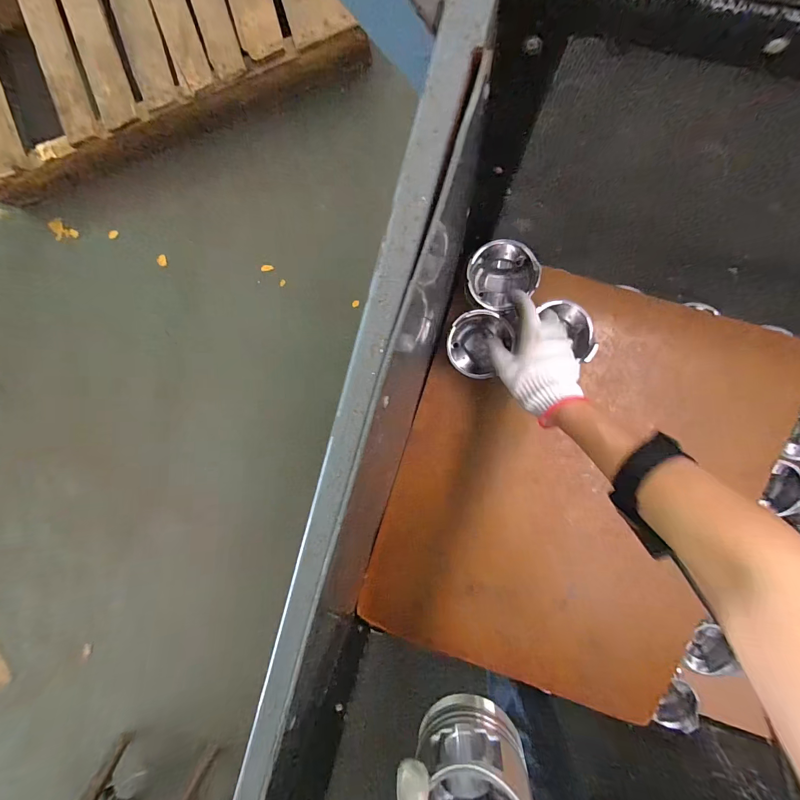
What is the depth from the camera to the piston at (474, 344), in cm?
50.7
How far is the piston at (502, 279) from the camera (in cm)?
49.0
